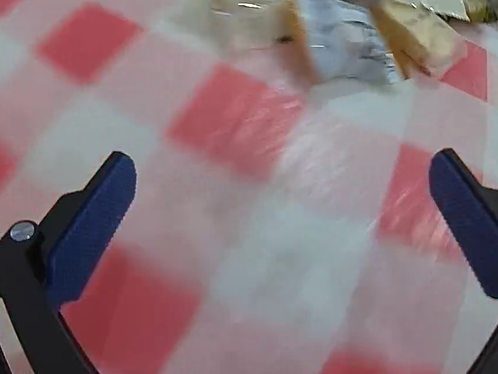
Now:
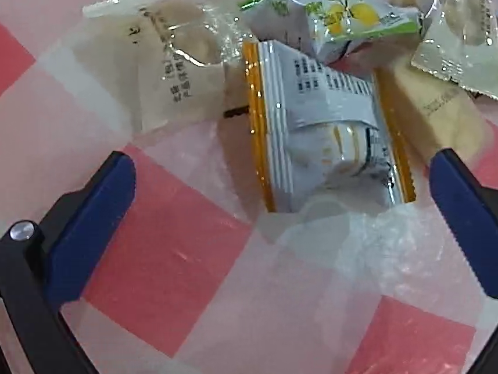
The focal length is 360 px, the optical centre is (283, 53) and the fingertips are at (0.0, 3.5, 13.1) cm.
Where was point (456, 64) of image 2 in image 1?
out of view
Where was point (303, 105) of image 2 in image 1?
[325, 17]
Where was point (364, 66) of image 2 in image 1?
[361, 4]
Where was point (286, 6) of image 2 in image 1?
out of view
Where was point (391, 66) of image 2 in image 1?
[380, 3]
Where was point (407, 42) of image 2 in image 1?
out of view
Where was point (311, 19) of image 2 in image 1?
out of view
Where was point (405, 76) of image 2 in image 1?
[389, 7]
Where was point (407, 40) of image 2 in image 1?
out of view
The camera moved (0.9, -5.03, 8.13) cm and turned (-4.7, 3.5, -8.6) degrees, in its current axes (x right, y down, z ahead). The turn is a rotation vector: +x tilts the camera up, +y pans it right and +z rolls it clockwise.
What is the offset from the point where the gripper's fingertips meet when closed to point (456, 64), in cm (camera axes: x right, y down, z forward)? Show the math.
Same point in image 1: out of view, so can't triangulate
Depth ≈ 15.6 cm
Right of the camera ≈ 8.2 cm
Down from the camera ≈ 0.5 cm
Offset = (right, down, depth) - fingertips = (8.2, 0.5, 15.6) - (0.0, 3.5, 13.1) = (8.2, -3.0, 2.5) cm
Between the fingers? no
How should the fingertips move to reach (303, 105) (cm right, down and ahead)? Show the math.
Same point in image 1: (325, 17)
Lens distortion: small
Corrected for the turn = (325, 17) rotated by (4.7, -3.5, 8.6) degrees = (310, -8)
Shift in y = -8 - 105 = -113 px
Pixels from centre = -8 - 53 = -61 px
Depth = (focal length * move down - pixels from centre * move ahead) / shift = (360 * (-5.03) - (-61) * 8.13) / (-113) = (-1810.8 - (-495.93)) / (-113) = -1314.87 / (-113) = 11.6 cm
Right of the camera = (x - centre x) * depth / focal length = (303 - 283) * 11.6 / 360 = 0.6 cm
Down from the camera = (y - centre y) * depth / focal length = (105 - 53) * 11.6 / 360 = 1.7 cm
Offset = (right, down, depth) - fingertips = (0.6, 1.7, 11.6) - (0.0, 3.5, 13.1) = (0.6, -1.8, -1.5) cm
Between the fingers? no
